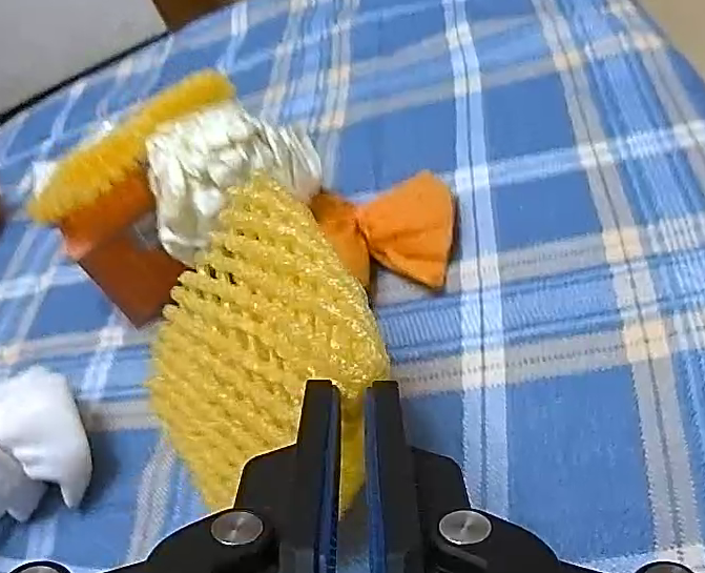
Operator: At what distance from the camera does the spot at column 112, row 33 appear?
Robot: 1.829m.
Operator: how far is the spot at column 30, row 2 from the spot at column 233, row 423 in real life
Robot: 2.059m.
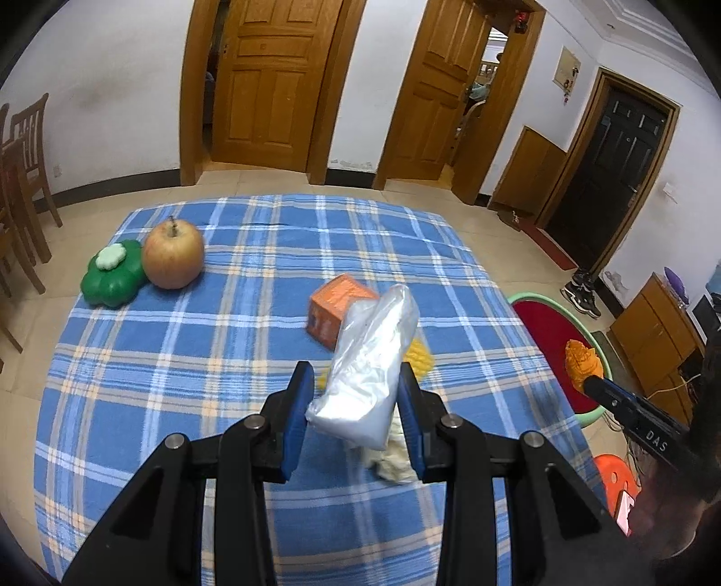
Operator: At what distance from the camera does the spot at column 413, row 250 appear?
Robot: 0.372m.
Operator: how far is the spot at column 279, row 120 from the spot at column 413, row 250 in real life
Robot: 1.793m.
